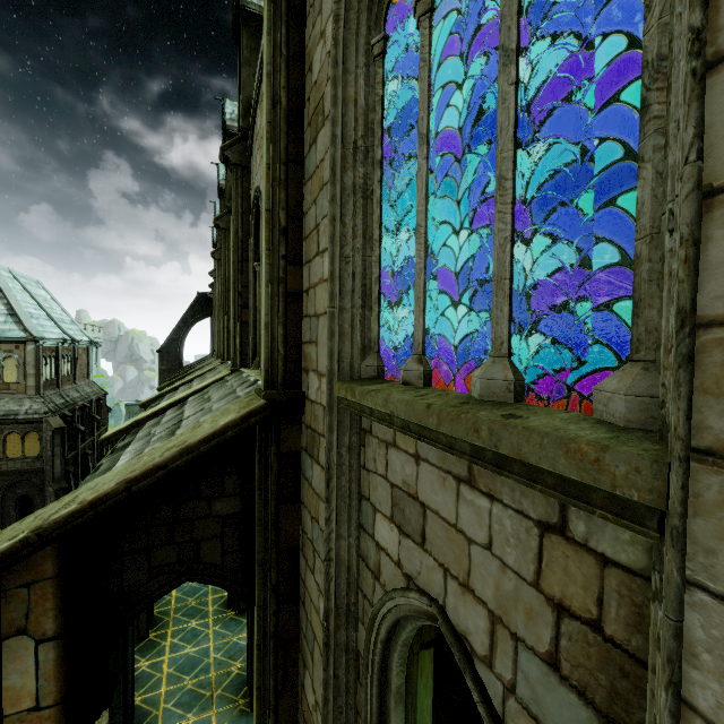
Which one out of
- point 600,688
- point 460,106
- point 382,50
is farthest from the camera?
point 460,106

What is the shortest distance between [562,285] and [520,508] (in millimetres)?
20226

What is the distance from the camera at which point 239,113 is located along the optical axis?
10680mm

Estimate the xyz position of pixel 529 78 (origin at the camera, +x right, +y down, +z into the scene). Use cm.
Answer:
(650, -1097, 1402)

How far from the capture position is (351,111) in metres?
3.88

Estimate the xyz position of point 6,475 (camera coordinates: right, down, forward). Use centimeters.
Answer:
(-2419, 773, 2461)

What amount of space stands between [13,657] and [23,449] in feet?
95.8

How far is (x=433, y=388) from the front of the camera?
288 centimetres

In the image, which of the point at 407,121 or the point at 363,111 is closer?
the point at 363,111

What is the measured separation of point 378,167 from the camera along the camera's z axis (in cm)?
375

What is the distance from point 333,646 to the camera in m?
4.06

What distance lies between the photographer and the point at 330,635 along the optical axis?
4.08 m

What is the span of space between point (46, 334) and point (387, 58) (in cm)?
3421

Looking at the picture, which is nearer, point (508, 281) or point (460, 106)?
point (508, 281)

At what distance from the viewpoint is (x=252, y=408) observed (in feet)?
14.7

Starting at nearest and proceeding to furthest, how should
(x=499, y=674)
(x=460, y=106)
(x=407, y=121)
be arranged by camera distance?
(x=499, y=674)
(x=407, y=121)
(x=460, y=106)

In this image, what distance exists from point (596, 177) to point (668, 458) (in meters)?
7.57

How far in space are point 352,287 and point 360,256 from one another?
34 cm

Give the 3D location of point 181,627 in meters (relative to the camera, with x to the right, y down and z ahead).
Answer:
(-4.93, 7.25, 9.90)

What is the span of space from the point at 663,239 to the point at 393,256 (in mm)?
2910

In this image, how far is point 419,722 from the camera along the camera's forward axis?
4.75m

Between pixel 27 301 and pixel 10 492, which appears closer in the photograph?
pixel 10 492

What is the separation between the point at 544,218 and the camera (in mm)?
16297
